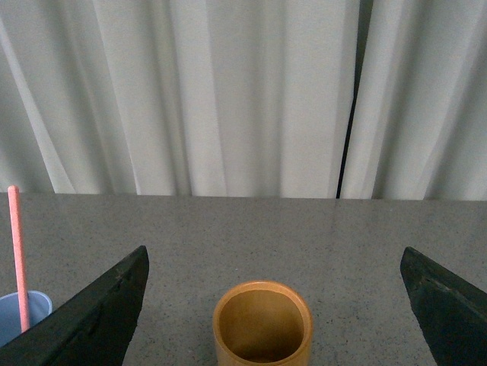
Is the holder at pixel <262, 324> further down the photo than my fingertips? Yes.
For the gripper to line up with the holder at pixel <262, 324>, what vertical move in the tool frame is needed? Move 7.9 inches down.
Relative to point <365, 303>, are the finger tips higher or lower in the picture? In the picture, the finger tips appear higher than point <365, 303>.
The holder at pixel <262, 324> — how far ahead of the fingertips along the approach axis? Around 4.6 inches forward.
